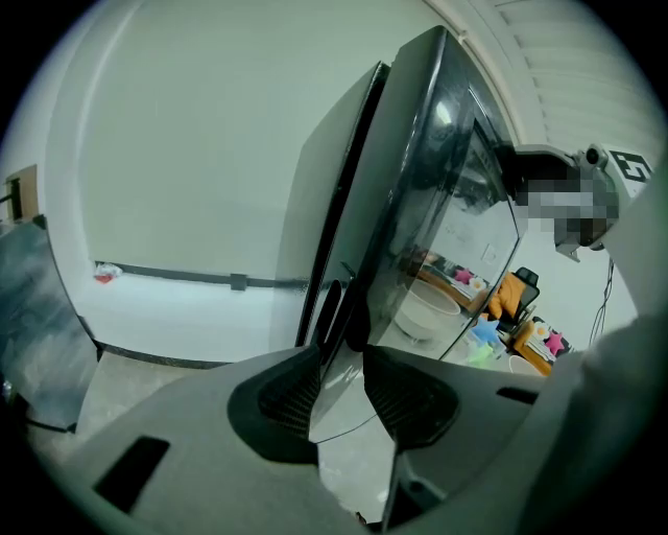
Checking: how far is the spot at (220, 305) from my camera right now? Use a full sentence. The depth of the spot at (220, 305) is 65.3 centimeters.
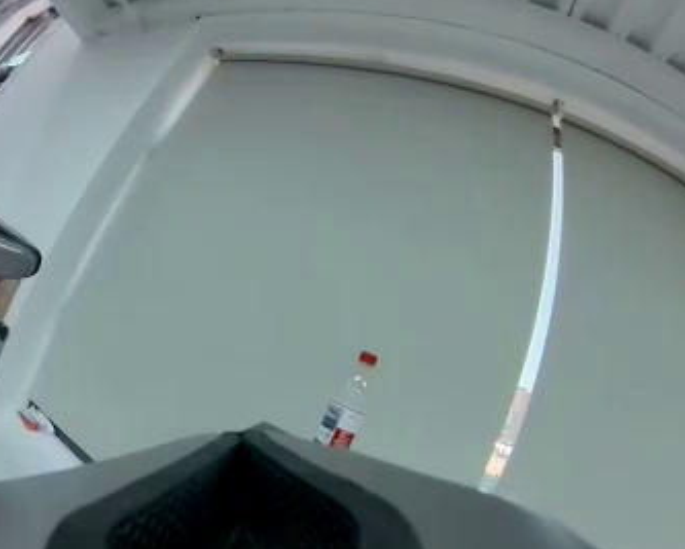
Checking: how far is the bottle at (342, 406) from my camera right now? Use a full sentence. The depth of the bottle at (342, 406) is 52.7 centimeters.
